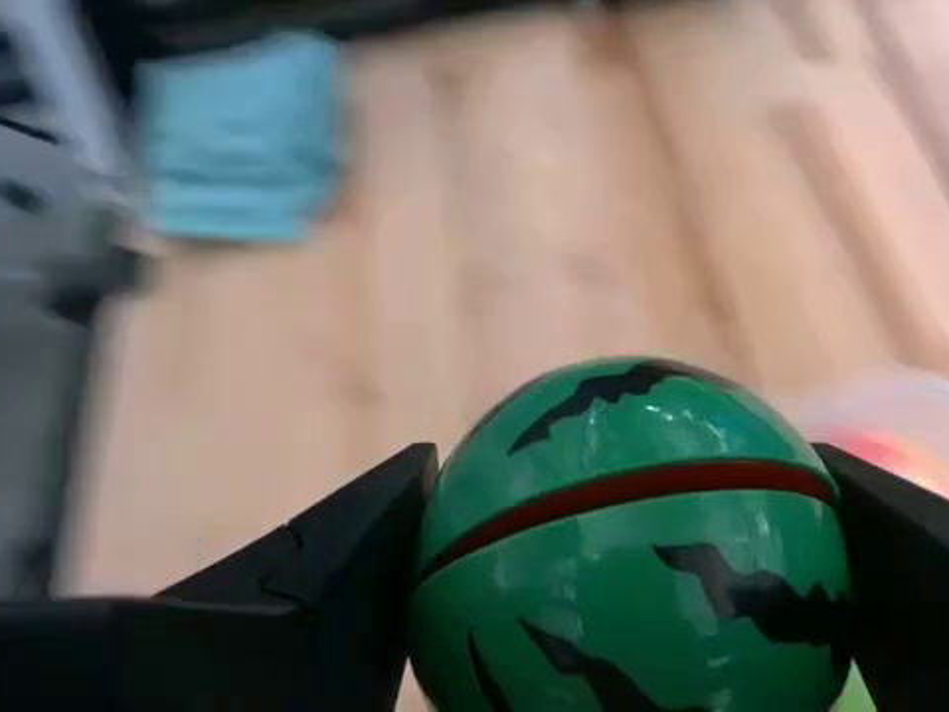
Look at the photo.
- the folded teal cloth real width (inches): 5.3
- nearest to cam (the folded teal cloth|the dark green striped ball): dark green striped ball
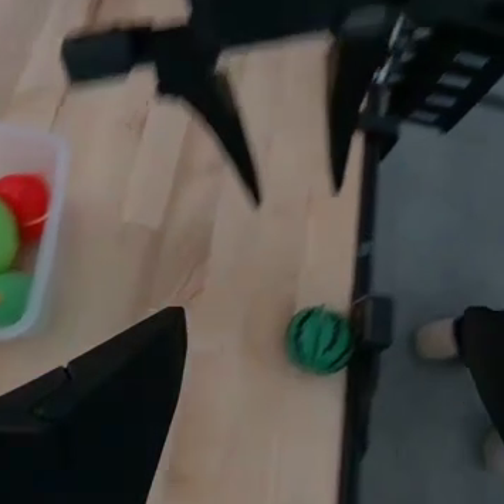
- the ball real width (inches): 2.4
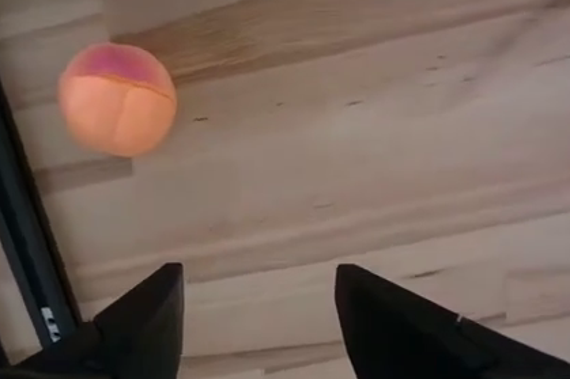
- the peach ball real width (inches): 2.0
